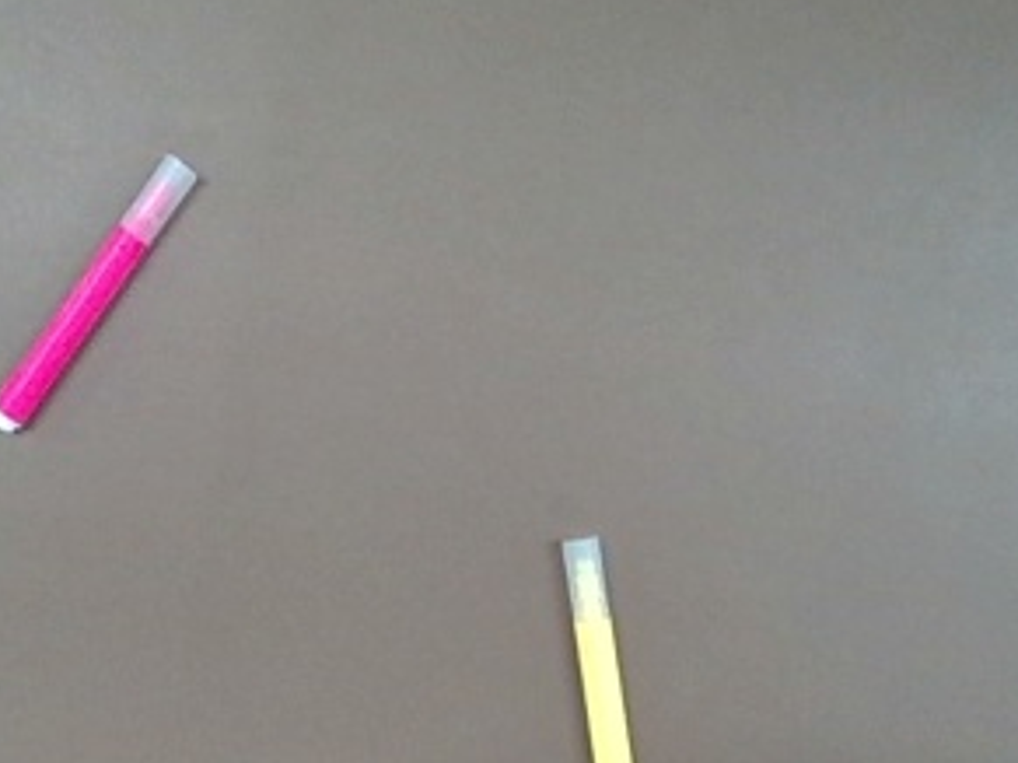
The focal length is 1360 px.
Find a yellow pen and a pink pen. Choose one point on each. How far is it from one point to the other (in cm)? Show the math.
Yellow pen: pixel (603, 694), depth ≈ 58.0 cm
Pink pen: pixel (89, 299), depth ≈ 56.1 cm
Offset in the image plane ≈ 27.3 cm
Depth offset = 58.0 - 56.1 = 1.9 cm
Total distance = √(offset in the image plane² + depth offset²) = √(27.3² + 1.9²) = 27.4 cm
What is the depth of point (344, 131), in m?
0.553
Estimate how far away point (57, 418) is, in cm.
57.3
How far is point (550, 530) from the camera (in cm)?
57.4
